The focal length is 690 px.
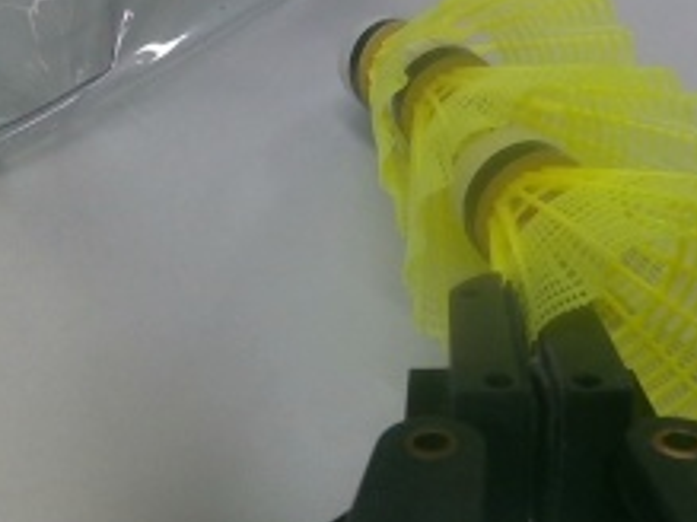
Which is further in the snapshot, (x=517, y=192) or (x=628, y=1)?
(x=628, y=1)

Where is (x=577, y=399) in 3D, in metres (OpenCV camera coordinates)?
(0.025, 0.015, 0.072)

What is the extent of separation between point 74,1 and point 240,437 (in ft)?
0.728

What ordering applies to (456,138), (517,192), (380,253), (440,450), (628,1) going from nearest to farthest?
(440,450) < (517,192) < (456,138) < (380,253) < (628,1)

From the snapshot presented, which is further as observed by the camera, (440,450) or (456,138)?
(456,138)

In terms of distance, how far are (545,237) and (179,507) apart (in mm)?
95

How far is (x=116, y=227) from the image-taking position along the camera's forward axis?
207 millimetres

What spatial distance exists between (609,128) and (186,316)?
110 mm

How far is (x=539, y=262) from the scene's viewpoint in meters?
0.102

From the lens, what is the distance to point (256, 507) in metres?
0.141

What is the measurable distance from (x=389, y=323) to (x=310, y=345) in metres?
0.019

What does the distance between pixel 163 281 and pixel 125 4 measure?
15.0 cm

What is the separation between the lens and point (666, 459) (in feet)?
0.207

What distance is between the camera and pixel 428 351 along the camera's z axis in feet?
0.494

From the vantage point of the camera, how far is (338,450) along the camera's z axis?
0.472 ft

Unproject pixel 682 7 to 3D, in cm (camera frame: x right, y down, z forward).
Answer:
(10.2, -7.7, 20.0)

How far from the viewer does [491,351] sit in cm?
8.3

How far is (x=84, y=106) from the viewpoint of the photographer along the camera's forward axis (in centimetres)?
25.1

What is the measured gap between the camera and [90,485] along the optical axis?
156mm

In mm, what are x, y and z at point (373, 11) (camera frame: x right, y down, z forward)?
(10, -86, 242)

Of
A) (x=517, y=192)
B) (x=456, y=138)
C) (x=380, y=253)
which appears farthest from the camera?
(x=380, y=253)

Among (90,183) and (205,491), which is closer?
(205,491)
